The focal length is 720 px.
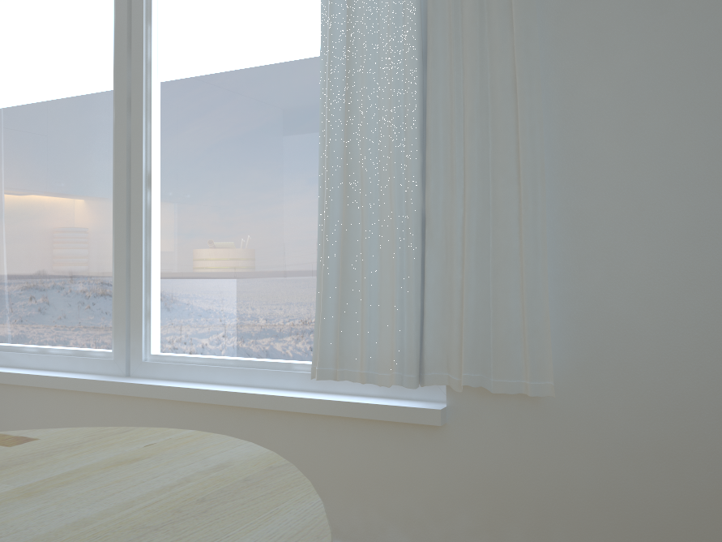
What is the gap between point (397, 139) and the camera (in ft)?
7.07

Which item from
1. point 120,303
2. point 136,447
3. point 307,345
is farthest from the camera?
point 120,303

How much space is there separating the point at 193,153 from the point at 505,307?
55.1 inches

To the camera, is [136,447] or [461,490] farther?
[461,490]

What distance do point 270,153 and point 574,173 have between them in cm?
111

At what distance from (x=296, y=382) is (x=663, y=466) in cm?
119

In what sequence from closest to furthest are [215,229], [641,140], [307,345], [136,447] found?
[136,447]
[641,140]
[307,345]
[215,229]

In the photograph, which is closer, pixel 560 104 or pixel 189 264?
pixel 560 104

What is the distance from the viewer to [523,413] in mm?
2110

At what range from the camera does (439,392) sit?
2289mm

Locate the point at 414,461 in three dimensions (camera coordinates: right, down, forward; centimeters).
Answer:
(17, 59, 227)

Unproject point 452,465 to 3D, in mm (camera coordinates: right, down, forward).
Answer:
(277, 587, 2210)

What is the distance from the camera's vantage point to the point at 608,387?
6.57ft

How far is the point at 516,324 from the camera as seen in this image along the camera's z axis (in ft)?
6.69

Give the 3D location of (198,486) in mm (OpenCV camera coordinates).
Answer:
(-185, 245, 832)

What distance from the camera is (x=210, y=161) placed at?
8.96 ft

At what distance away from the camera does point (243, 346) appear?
267 cm

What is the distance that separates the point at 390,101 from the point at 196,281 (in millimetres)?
1092

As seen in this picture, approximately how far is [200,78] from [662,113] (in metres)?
1.69

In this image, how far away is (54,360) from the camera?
10.1ft

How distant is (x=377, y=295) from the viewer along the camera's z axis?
2.20 meters

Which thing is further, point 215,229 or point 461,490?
point 215,229

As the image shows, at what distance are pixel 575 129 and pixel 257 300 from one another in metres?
1.27
